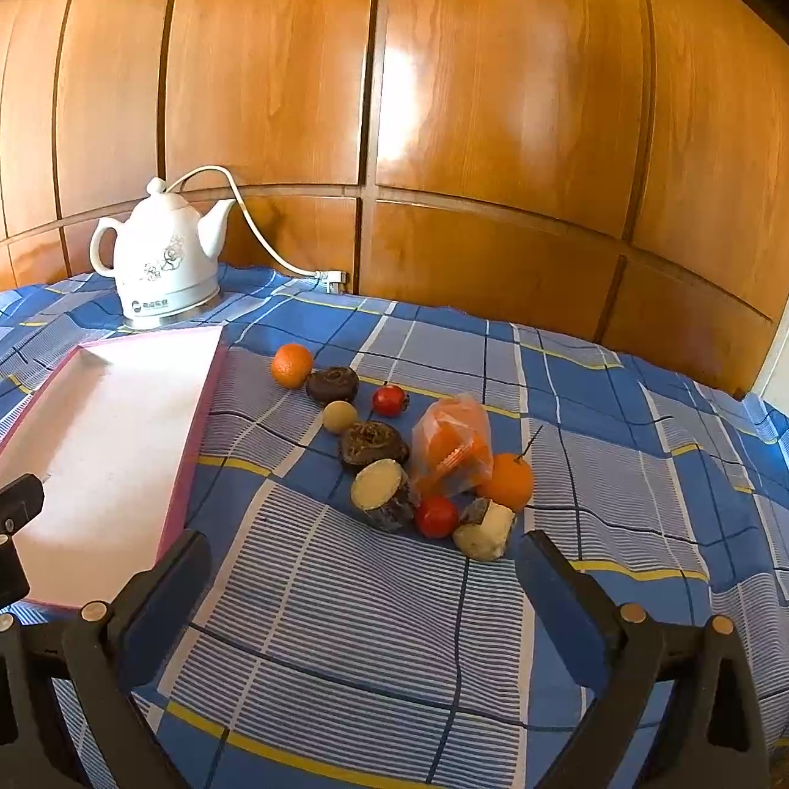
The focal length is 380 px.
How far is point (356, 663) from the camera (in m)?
0.150
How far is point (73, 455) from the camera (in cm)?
24.2
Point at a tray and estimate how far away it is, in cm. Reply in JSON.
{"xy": [110, 434], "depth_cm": 26.6}
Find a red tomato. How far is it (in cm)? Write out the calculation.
Location: (436, 517)
Endpoints: (436, 496), (436, 538)
Span in pixels = 538 - 496 = 42 px
Actual span: about 2.5 cm
Distance = focal length * actual span / span in pixels = 380 * 2.5 / 42 = 22.6 cm
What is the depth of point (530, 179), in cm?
39.0
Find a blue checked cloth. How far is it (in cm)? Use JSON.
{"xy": [341, 652], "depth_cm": 15.5}
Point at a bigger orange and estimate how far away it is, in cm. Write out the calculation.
Location: (290, 362)
Endpoints: (279, 384), (303, 346)
Span in pixels = sqrt((303 - 279)^2 + (384 - 346)^2) = 45 px
Actual span: about 4.0 cm
Distance = focal length * actual span / span in pixels = 380 * 4.0 / 45 = 33.8 cm
